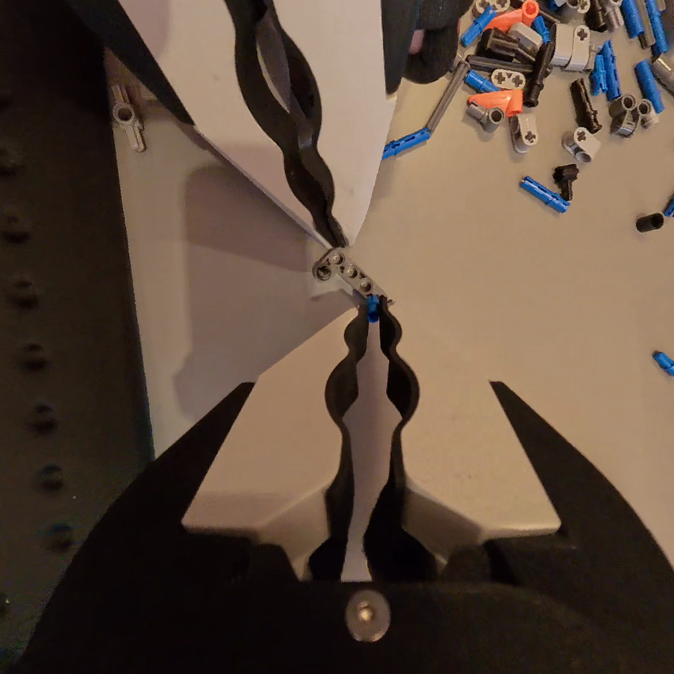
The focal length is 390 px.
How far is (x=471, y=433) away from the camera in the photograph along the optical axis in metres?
0.078

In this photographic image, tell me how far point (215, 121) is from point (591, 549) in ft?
0.442

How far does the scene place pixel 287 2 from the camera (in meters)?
0.092

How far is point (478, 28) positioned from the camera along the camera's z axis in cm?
16.1

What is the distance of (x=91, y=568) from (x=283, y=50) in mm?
174

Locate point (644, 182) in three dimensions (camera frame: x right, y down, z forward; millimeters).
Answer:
(147, -73, 174)

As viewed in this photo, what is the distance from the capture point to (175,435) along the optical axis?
0.168 metres

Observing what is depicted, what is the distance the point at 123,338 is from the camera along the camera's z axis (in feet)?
0.517

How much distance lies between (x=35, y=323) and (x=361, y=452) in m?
0.130

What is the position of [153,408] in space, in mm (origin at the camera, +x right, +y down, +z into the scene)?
(-74, 30, 168)

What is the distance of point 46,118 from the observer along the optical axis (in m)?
0.144

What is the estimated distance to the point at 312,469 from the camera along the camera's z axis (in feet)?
0.239

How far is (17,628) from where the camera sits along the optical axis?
14.8 centimetres

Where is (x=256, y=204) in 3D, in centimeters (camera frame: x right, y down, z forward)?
(-3.2, -5.4, 16.6)

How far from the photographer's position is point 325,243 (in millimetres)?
162

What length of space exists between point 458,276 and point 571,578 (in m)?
0.136
